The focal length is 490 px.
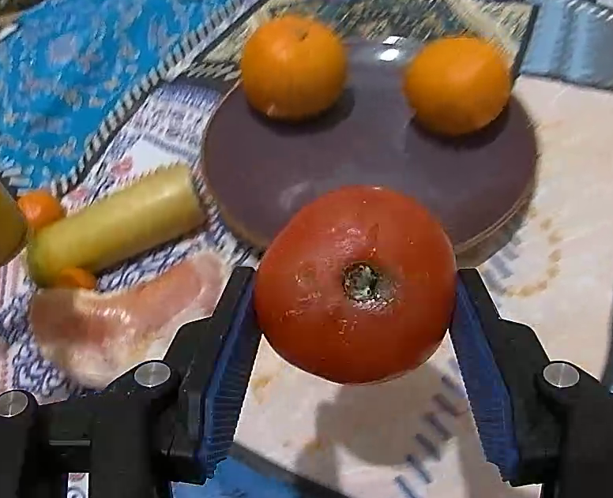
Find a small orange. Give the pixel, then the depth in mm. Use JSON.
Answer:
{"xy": [40, 210], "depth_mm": 265}

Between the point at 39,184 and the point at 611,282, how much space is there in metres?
0.356

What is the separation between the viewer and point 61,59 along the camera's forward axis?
1.196ft

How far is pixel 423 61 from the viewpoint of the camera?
10.29 inches

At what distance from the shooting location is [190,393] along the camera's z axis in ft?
0.256

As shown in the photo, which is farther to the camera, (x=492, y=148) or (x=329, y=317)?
(x=492, y=148)

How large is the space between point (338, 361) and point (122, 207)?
19.1 centimetres

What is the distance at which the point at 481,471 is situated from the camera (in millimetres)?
174

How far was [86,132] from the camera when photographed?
33.8 centimetres

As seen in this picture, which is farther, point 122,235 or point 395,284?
point 122,235

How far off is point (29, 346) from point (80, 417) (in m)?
0.193

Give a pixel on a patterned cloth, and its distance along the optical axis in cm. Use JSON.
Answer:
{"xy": [66, 68], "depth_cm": 35.9}

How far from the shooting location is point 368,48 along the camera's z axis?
1.042ft

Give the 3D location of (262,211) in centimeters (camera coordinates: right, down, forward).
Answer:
(-2.3, -2.0, 25.6)

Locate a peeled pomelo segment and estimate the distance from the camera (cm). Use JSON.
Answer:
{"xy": [129, 312], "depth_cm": 21.1}

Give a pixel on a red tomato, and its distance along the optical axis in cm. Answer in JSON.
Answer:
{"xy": [355, 285], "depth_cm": 9.7}

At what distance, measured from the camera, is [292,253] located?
4.15 inches

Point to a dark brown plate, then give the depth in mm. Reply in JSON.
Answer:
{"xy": [366, 147], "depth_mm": 284}

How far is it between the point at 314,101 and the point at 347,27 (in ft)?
0.461

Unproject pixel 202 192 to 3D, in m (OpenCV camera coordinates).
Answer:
(-0.061, -0.032, 0.282)

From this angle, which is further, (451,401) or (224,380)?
(451,401)

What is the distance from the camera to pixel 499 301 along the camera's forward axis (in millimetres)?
221
